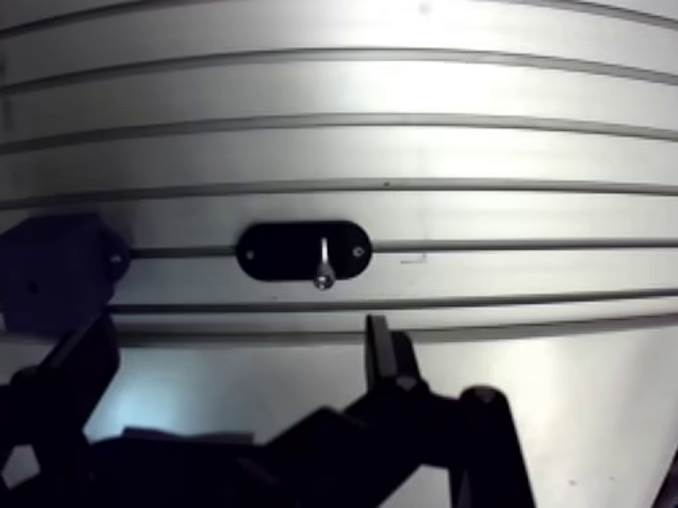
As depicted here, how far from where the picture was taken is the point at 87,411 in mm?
140

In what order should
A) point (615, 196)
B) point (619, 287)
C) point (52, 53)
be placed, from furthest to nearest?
point (619, 287)
point (615, 196)
point (52, 53)

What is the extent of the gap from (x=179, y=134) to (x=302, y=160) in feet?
0.32

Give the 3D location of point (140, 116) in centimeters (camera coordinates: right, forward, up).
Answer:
(-15.3, 36.9, 10.7)

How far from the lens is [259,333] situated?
0.43 meters

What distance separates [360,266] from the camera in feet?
1.31

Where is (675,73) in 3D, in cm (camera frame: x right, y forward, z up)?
(29.4, 36.2, 15.9)

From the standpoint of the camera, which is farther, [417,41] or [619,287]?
[619,287]

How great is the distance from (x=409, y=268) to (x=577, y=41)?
0.763ft

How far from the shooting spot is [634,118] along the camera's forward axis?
0.38 meters

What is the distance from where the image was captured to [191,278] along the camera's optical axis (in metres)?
0.41

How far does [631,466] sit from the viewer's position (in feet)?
1.58

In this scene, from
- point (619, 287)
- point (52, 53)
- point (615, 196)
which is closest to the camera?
point (52, 53)

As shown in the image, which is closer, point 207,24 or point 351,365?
point 207,24

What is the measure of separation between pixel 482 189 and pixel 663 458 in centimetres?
40.1

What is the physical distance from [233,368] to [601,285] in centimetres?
33.4

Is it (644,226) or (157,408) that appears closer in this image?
(644,226)

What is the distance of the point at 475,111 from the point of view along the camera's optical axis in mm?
374

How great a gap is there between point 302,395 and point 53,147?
30.1 centimetres

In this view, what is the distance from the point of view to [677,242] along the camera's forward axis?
0.42m

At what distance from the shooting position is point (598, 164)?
389 millimetres

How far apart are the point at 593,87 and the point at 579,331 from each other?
214mm

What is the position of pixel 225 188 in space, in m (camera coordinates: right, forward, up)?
(-0.088, 0.396, 0.051)
